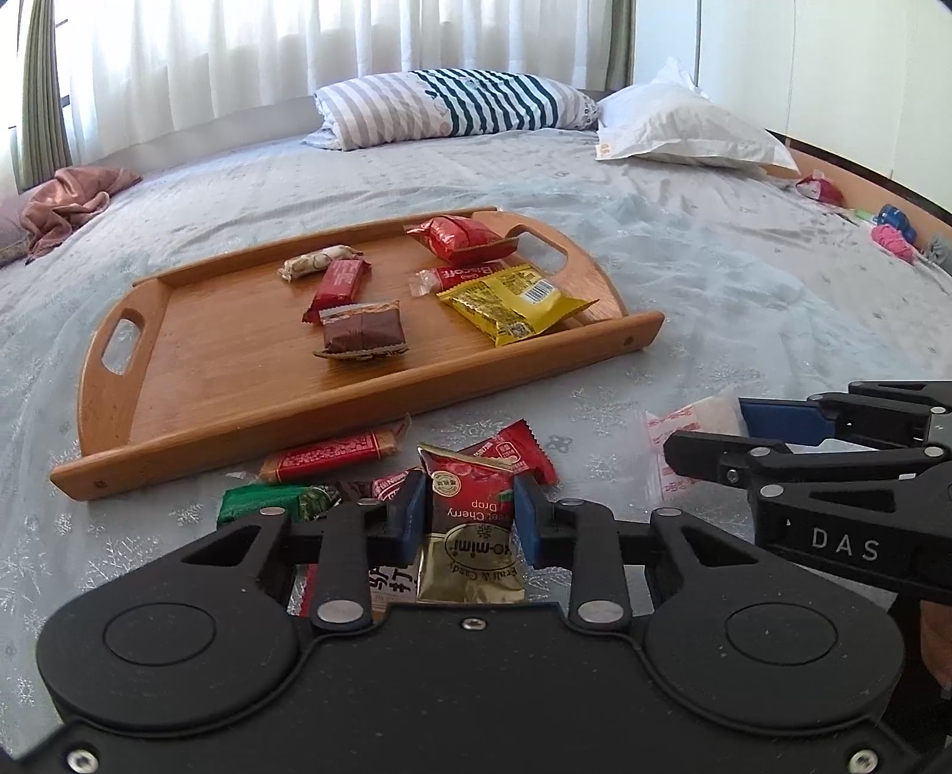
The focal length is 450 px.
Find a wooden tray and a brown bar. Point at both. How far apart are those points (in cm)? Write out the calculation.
Wooden tray: at (197, 381), depth: about 23.5 cm
Brown bar: at (363, 331), depth: about 24.2 cm
Gap across the image: about 11.2 cm
Depth gap = 24.2 - 23.5 = 0.7 cm
Distance = sqrt(gap across the image^2 + depth gap^2) = sqrt(11.2^2 + 0.7^2) = 11.2 cm
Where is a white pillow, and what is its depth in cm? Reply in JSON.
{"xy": [683, 131], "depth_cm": 81.2}
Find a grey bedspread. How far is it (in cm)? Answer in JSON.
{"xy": [714, 286], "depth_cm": 35.6}
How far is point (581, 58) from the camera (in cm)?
145.2
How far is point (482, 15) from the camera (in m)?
1.27
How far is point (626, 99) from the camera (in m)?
1.12
